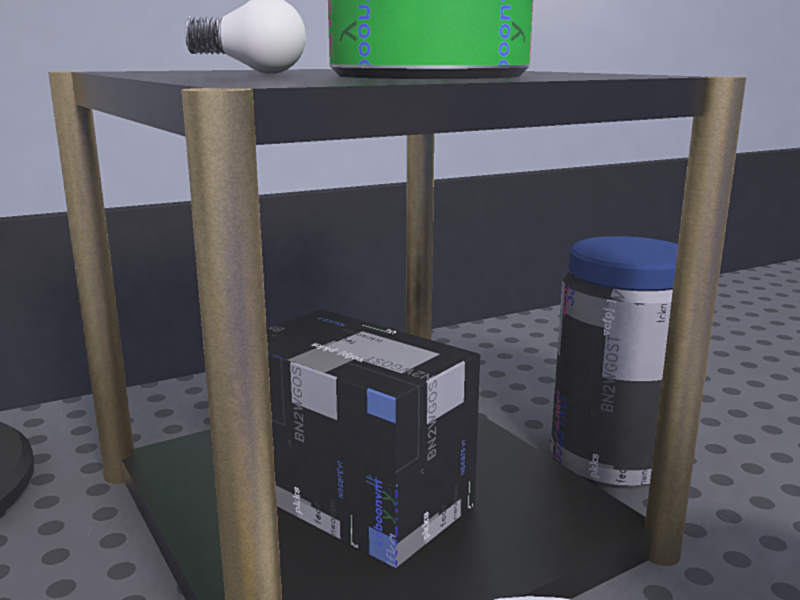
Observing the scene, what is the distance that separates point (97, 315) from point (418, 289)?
21.8 centimetres

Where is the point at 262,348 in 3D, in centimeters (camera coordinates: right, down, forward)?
(-4.1, 1.5, 22.7)

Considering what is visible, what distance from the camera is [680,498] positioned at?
1.219 feet

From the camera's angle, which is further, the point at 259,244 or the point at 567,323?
the point at 567,323

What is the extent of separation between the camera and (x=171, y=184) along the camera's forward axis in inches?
131.61

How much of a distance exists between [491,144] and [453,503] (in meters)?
2.876

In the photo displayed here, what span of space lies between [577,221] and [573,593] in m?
0.677

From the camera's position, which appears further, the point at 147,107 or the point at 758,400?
the point at 758,400

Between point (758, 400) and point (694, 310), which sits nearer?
point (694, 310)

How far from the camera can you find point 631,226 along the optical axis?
3.358ft

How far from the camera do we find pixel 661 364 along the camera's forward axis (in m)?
0.422

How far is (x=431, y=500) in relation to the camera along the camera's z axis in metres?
0.370

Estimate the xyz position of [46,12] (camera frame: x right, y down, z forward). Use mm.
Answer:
(-1482, -1205, 3169)

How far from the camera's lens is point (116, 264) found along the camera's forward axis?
2.348 ft

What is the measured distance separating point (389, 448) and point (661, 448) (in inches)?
5.33

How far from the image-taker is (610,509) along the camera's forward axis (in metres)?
0.404

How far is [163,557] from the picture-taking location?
0.390m
